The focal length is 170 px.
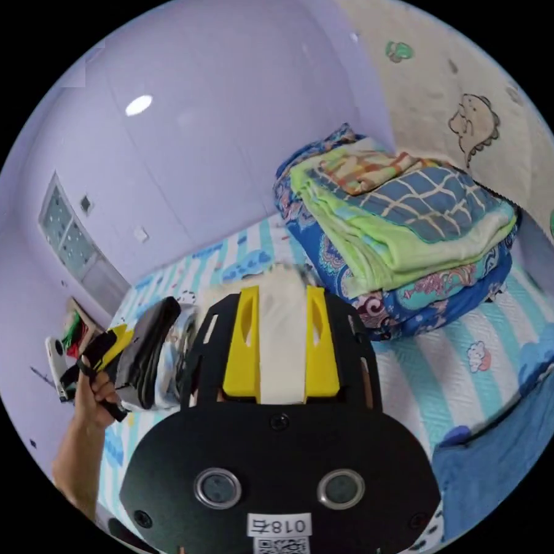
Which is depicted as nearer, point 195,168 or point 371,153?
point 371,153

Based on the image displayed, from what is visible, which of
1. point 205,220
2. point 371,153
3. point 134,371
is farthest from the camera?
point 205,220

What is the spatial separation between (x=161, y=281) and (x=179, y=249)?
0.920ft

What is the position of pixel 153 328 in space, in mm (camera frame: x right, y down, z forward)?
(-375, 150, 437)

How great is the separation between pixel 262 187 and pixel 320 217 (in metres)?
0.68

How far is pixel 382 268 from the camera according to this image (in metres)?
0.24

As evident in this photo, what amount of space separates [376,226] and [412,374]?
297 mm

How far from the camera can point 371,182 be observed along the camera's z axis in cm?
37.1

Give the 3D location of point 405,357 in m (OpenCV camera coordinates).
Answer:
(0.268, 0.164, 0.278)

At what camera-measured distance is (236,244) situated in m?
0.98

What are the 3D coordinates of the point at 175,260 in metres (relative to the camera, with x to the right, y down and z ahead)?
(-0.821, -0.141, 1.273)

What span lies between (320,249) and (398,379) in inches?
14.26

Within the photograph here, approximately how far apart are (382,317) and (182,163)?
1237 millimetres

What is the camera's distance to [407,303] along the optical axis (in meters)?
0.24

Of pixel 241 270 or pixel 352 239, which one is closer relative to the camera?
pixel 352 239

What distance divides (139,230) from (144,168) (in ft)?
1.53

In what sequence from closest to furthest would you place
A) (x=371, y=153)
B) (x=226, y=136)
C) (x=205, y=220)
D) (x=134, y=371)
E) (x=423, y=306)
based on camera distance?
(x=423, y=306)
(x=134, y=371)
(x=371, y=153)
(x=226, y=136)
(x=205, y=220)

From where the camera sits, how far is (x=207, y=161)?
87.9cm

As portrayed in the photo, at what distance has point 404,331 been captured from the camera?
0.888 feet

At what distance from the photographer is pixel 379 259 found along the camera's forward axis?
0.25 m

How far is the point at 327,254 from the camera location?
16.52 inches

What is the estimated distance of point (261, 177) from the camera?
3.184 ft

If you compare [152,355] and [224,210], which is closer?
[152,355]
